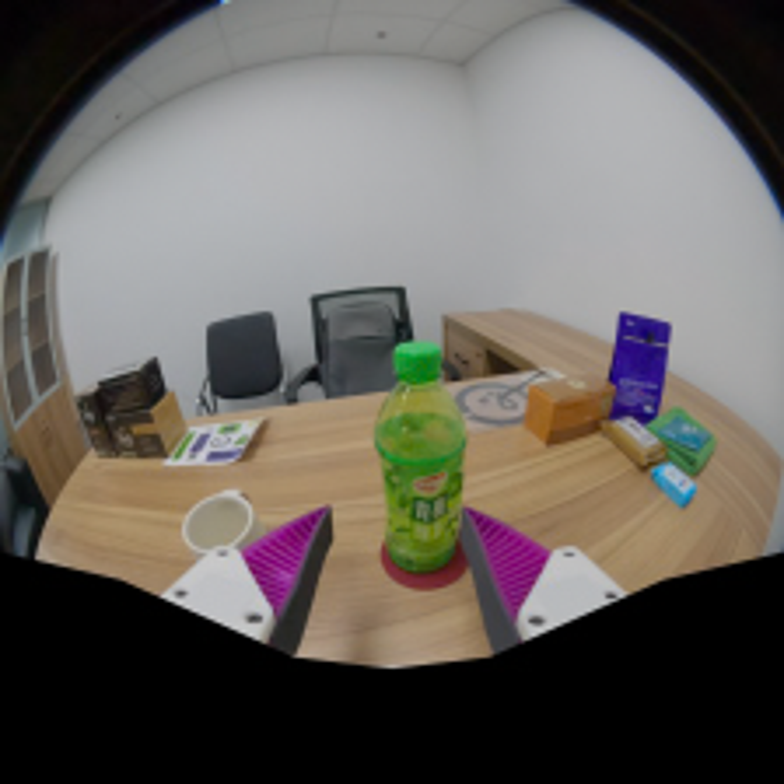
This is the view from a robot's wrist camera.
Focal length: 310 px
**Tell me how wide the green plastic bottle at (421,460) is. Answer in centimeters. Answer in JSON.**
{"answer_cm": 5.3}

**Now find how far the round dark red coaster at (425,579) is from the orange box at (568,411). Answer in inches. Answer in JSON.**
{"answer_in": 12.2}

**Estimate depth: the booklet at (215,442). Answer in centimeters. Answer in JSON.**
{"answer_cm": 47.4}

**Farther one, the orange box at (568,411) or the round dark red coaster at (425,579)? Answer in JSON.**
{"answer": "orange box"}

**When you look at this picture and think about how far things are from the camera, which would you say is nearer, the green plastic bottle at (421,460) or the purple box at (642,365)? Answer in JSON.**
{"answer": "green plastic bottle"}

